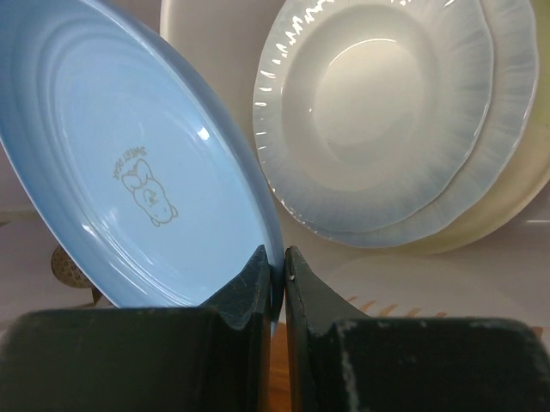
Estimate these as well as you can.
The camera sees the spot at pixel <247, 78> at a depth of 31.7 cm.
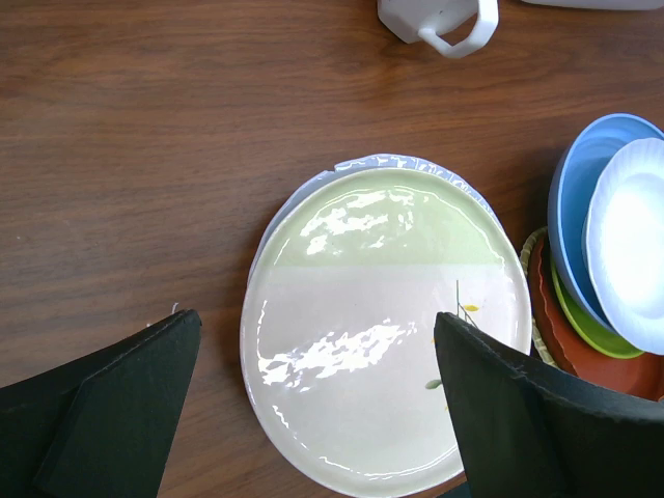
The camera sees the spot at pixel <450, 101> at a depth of 36.2 cm.
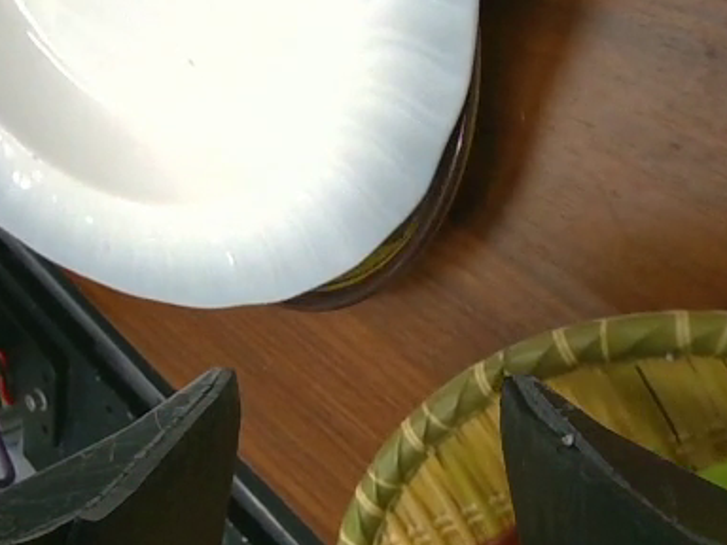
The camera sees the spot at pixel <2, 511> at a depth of 7.8 cm.
